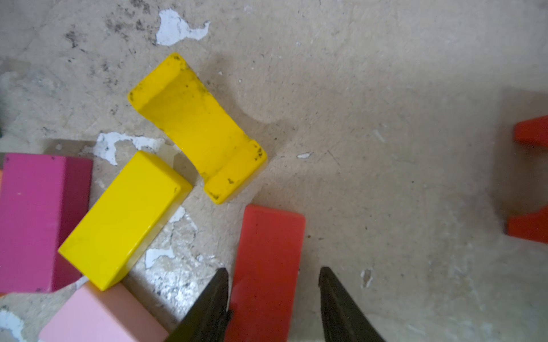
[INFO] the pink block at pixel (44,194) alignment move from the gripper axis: 10.6 cm to the left; 3.8 cm up.
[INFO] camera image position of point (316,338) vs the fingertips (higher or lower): Lower.
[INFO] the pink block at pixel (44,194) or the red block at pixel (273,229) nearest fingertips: The red block.
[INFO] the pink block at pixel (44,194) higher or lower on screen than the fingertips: Higher.
